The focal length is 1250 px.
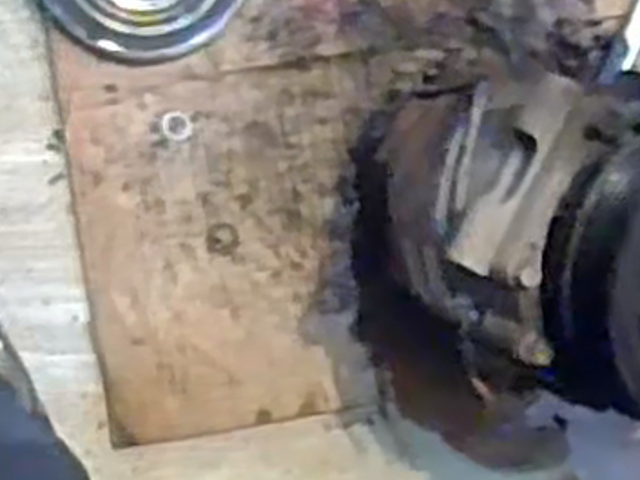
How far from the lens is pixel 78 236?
1.993 ft

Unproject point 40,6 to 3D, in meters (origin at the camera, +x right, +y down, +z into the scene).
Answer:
(-0.131, -0.110, 0.585)

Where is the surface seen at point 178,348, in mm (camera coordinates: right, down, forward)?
(-69, 53, 612)

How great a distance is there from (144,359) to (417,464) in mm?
149

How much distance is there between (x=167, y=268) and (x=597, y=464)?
242 mm

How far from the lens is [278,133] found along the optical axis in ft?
2.04

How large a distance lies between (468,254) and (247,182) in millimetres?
173

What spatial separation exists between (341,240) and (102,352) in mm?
130

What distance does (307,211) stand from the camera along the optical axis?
62.3cm

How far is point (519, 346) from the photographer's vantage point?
1.578ft

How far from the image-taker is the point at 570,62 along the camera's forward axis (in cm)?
64.1

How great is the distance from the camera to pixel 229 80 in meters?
0.62

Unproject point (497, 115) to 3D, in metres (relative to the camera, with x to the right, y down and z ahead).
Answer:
(0.071, -0.050, 0.503)

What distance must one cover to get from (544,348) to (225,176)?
20.3cm

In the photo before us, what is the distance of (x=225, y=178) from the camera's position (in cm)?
61.3

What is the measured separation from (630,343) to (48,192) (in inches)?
11.65

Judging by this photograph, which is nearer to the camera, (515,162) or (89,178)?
(515,162)

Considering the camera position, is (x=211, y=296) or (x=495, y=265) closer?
(x=495, y=265)

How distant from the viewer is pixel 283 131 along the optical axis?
0.62m

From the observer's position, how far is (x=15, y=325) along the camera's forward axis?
603 millimetres
